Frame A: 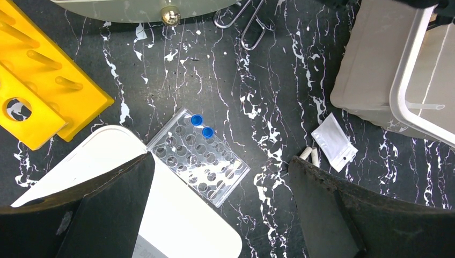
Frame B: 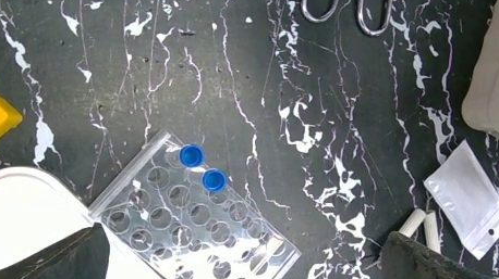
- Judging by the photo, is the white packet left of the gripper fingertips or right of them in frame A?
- Right
